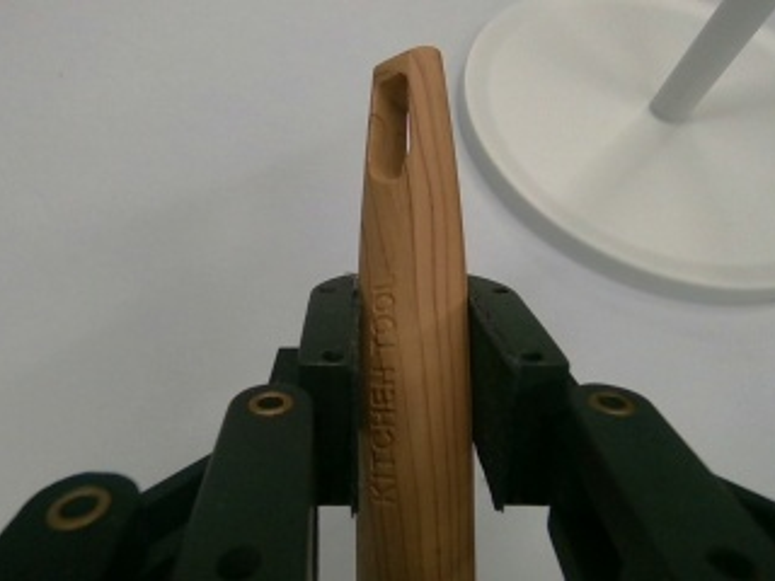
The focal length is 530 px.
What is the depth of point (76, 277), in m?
0.207
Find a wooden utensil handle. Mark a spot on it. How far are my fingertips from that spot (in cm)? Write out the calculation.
Where the fingertips would meet: pixel (398, 325), depth ≈ 11.4 cm
Wooden utensil handle: pixel (415, 502), depth ≈ 8.3 cm
Ahead = object depth - fingertip depth = 8.3 - 11.4 = -3.1 cm
Right of the fingertips ≈ 0.0 cm
Down from the fingertips ≈ 2.6 cm
Total distance = √(ahead² + right² + down²) = √((-3.1)² + 0.0² + 2.6²) = 4.0 cm
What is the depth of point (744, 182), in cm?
24.5
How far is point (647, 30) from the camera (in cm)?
29.7
